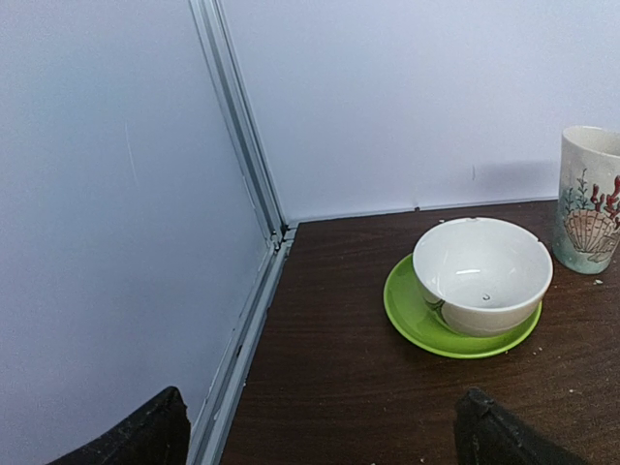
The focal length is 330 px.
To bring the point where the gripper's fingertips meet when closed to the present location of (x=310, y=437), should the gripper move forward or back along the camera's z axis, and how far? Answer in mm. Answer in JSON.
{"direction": "forward", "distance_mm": 122}

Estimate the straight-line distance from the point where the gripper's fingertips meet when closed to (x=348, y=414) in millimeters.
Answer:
157

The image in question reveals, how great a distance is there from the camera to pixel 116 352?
0.203m

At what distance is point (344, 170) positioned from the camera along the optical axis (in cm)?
46.7

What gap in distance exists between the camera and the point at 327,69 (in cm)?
38.9

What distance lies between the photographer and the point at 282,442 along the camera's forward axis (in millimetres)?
215

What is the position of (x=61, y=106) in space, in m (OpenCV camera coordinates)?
(-0.179, -0.095, 0.165)

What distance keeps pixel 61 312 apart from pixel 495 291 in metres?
0.346

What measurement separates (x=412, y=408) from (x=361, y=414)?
0.039m

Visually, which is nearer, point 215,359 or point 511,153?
point 215,359

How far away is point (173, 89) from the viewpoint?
300 millimetres

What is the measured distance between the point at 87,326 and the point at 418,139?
43.3 centimetres

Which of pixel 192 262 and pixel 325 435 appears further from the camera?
pixel 192 262

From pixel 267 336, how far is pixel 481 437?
26.0cm

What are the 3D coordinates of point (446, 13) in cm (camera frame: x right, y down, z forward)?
(16.1, -28.8, 32.0)

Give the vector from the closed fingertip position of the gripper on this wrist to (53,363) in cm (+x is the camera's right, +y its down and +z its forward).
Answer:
(-16.6, 2.3, 5.4)

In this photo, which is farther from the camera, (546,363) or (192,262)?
(192,262)

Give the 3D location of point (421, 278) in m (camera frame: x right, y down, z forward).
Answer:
(0.078, 0.028, 0.238)

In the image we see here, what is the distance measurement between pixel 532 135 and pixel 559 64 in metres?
0.114

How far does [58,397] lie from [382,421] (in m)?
0.225

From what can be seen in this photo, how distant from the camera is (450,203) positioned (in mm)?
464

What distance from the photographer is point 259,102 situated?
1.403 ft

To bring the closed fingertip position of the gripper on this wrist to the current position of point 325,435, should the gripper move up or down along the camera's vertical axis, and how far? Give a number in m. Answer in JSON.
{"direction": "down", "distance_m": 0.091}

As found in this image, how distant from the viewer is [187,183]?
32.5 centimetres

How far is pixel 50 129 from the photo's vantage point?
158 mm

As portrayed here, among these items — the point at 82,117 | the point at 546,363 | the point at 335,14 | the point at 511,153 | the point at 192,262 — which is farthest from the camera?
the point at 511,153

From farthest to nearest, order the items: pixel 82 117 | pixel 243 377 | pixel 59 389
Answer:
pixel 243 377, pixel 82 117, pixel 59 389
